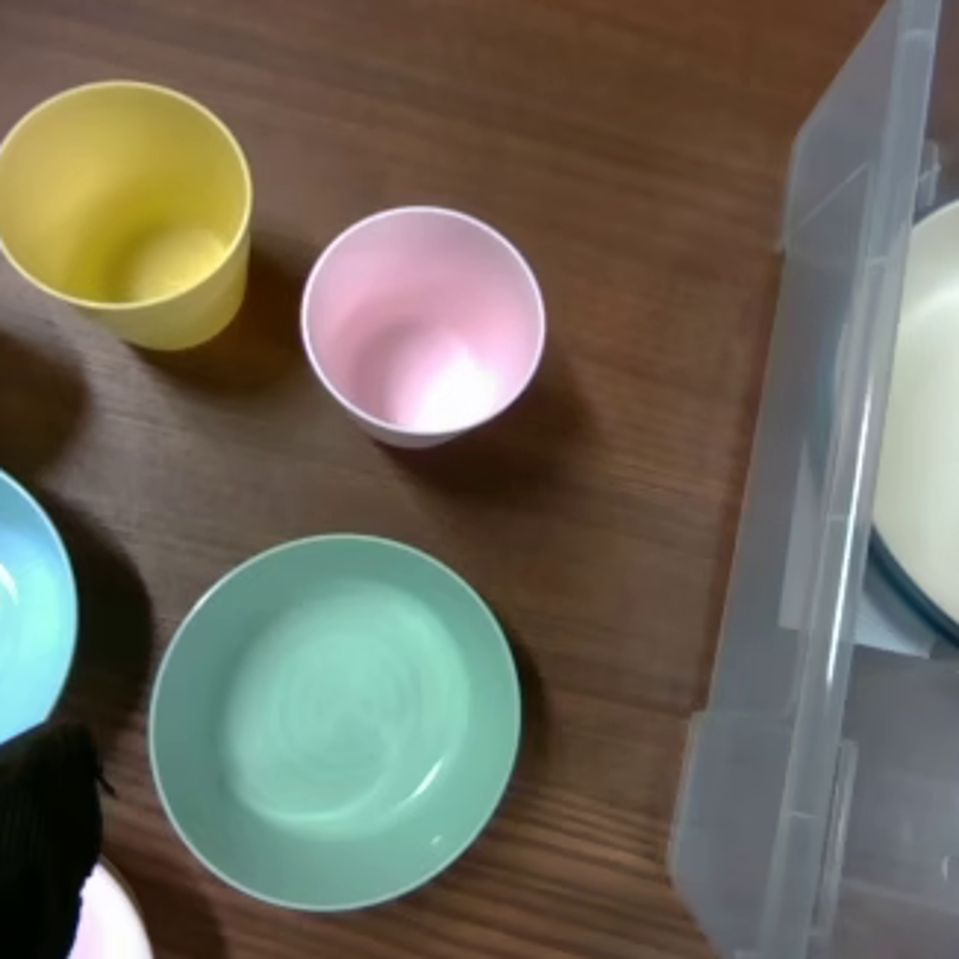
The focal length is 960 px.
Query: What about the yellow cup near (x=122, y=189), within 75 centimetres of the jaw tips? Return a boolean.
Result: true
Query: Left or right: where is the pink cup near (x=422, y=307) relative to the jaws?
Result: For the pink cup near (x=422, y=307), it's left.
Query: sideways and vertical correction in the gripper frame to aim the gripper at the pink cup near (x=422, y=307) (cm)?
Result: Move the gripper 5.6 centimetres to the left and 4.9 centimetres down.
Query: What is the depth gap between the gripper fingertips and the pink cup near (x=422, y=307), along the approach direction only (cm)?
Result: 28.6 centimetres.
